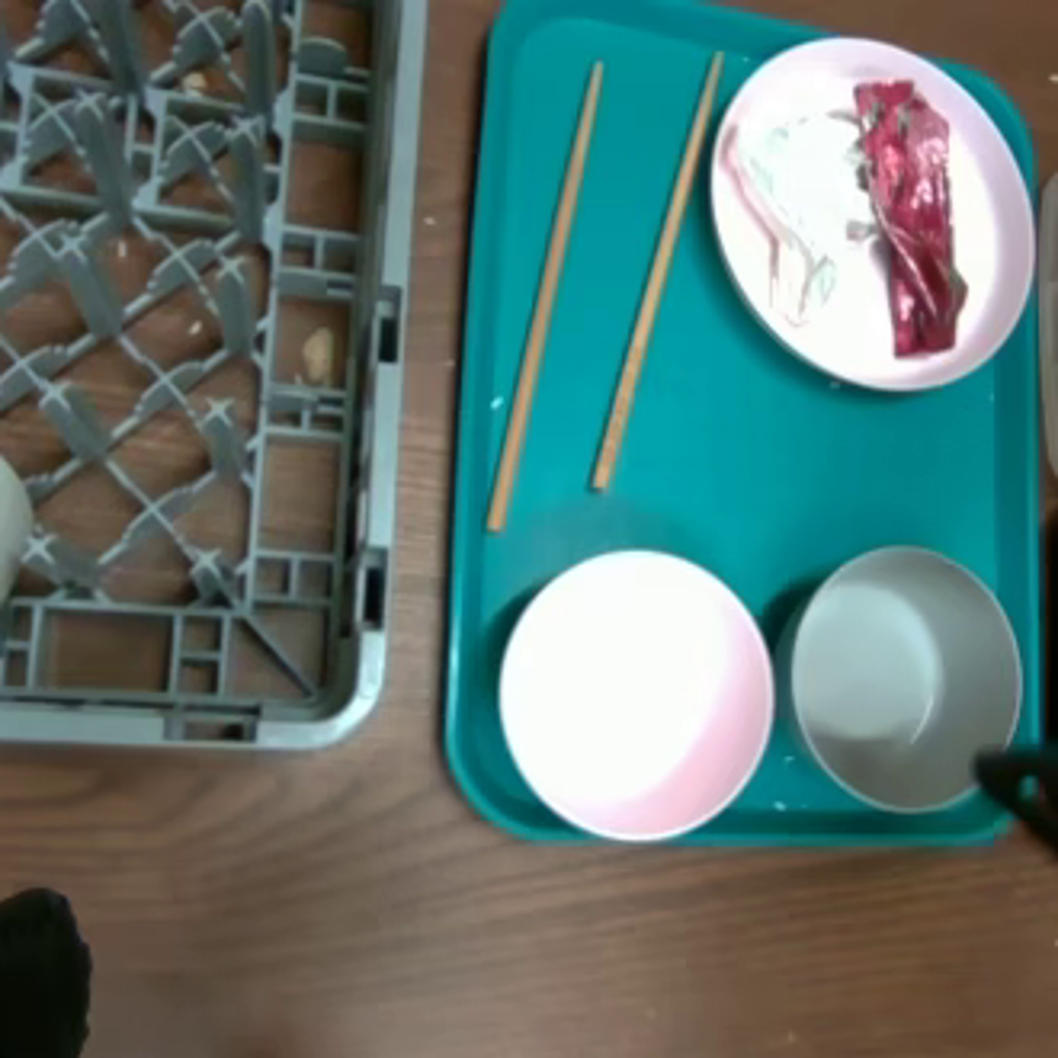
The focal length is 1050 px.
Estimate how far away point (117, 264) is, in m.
0.441
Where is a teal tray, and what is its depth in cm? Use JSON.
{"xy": [793, 469], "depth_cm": 52.0}
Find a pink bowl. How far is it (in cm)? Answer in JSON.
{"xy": [636, 687], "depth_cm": 46.3}
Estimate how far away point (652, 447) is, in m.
0.501
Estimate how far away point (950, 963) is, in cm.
51.9
